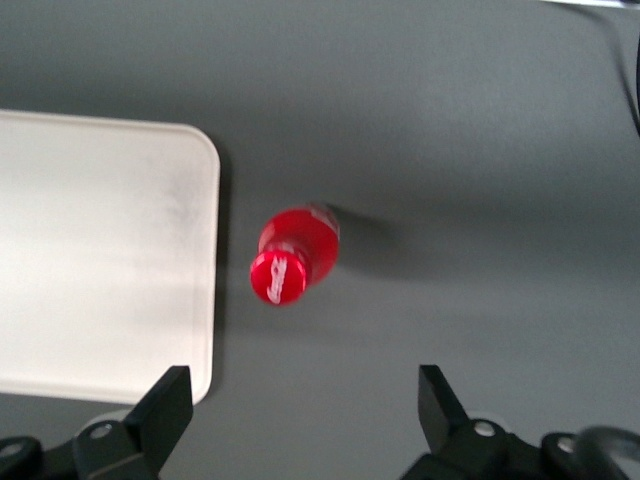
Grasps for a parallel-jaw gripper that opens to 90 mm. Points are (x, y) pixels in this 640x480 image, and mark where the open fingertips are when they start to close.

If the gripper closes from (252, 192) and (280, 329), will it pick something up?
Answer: Yes

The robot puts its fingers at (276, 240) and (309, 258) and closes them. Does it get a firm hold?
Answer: No

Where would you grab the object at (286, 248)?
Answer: [[249, 229], [336, 269]]

